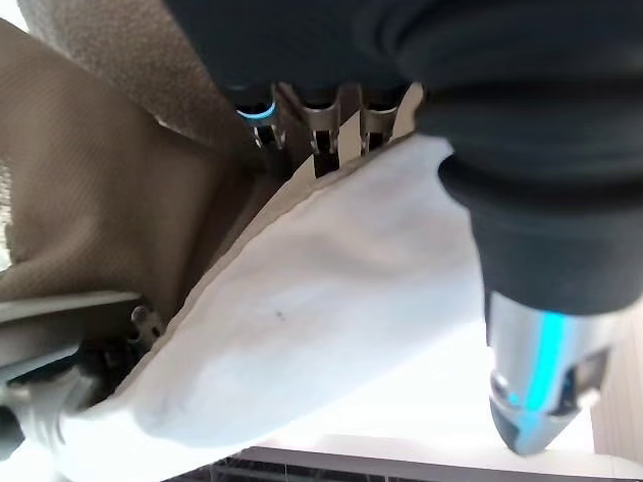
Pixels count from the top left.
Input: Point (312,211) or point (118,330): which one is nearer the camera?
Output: Point (312,211)
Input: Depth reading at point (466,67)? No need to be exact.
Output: 58 mm
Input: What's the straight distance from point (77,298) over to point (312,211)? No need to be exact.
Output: 109 mm
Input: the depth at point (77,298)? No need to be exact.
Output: 140 mm
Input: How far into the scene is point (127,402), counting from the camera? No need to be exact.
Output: 126 mm
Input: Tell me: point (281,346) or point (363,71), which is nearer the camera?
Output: Point (363,71)
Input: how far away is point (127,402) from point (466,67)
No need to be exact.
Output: 156 mm
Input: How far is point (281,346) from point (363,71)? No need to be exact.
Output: 96 mm
